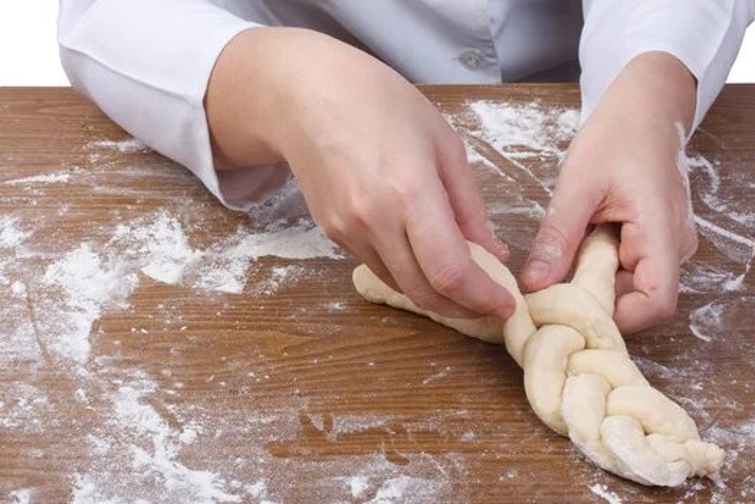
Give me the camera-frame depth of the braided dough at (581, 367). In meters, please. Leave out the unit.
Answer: 1.056
